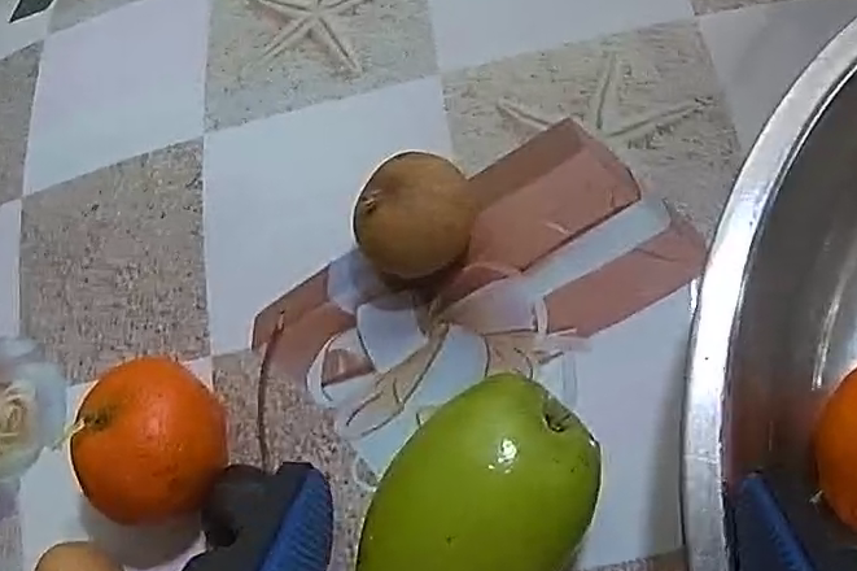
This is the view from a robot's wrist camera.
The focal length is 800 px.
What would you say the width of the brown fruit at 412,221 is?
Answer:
about 27 millimetres
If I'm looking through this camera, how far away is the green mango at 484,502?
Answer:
about 129 millimetres
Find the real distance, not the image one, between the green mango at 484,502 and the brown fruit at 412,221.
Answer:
about 61 millimetres
